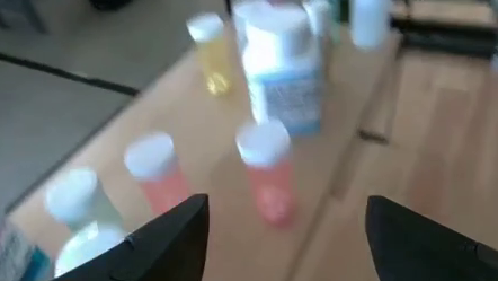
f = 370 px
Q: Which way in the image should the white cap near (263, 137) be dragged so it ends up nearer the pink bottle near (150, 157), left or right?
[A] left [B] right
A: A
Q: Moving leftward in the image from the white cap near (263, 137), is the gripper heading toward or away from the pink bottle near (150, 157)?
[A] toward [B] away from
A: A
